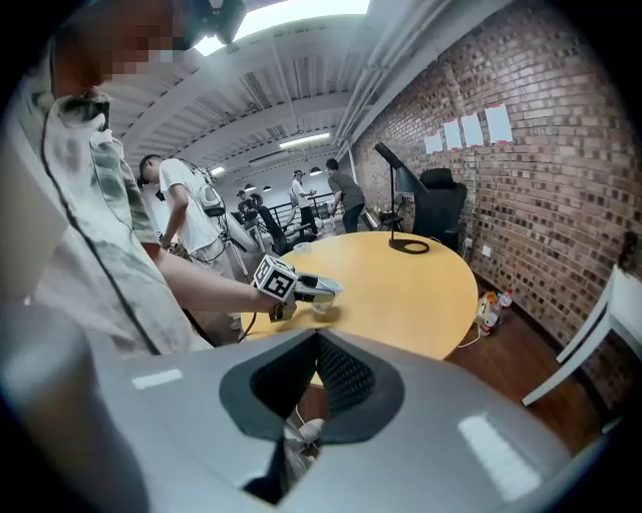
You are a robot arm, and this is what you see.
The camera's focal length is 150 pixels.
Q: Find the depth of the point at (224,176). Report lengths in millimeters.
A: 4360mm.
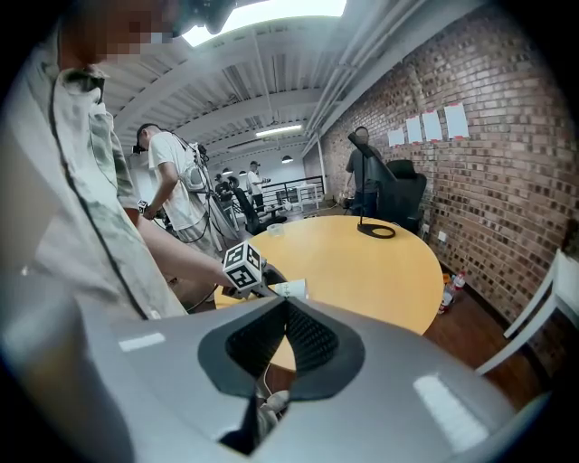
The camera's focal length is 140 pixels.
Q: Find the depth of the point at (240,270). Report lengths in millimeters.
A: 253mm.
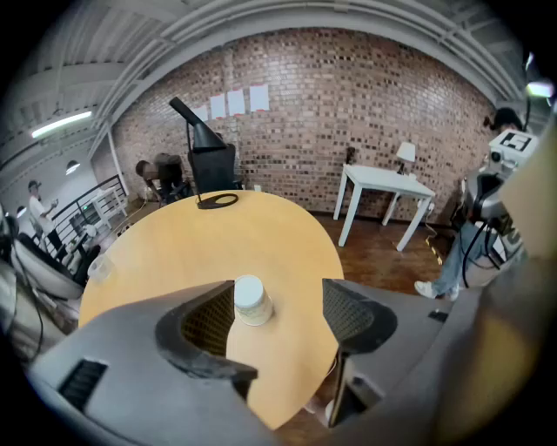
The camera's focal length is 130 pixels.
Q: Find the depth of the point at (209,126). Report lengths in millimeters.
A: 1350mm.
